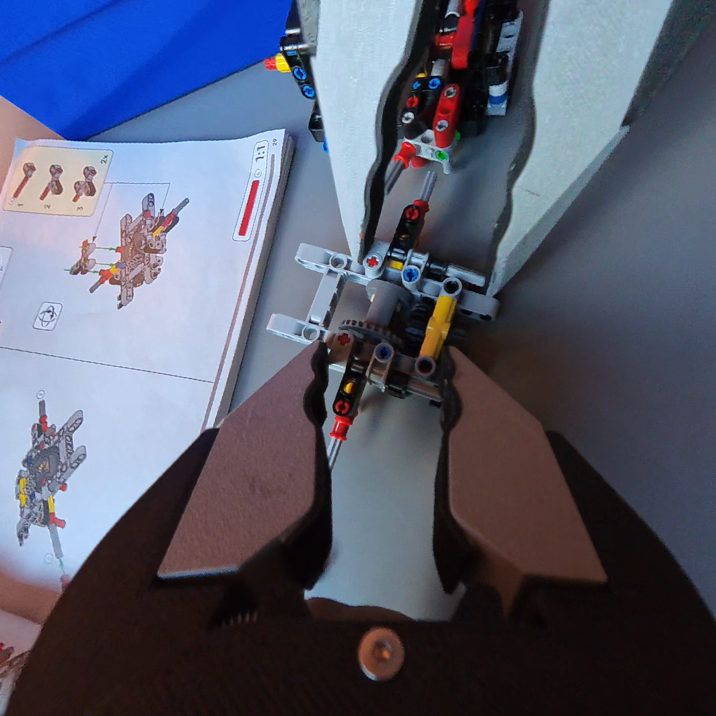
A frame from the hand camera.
Pixel <106, 443> — depth?

Around 19.5 cm

Pixel <349, 207> — depth?

Around 13.9 cm

Pixel <379, 136> — depth?

Around 11.8 cm

Pixel <51, 228> — depth?

Around 24.9 cm

Pixel <668, 218> — depth?

Around 14.7 cm

Pixel <97, 505> — depth?

Around 18.6 cm

How far is pixel <281, 309> from where the picture was taken?

Around 19.2 cm

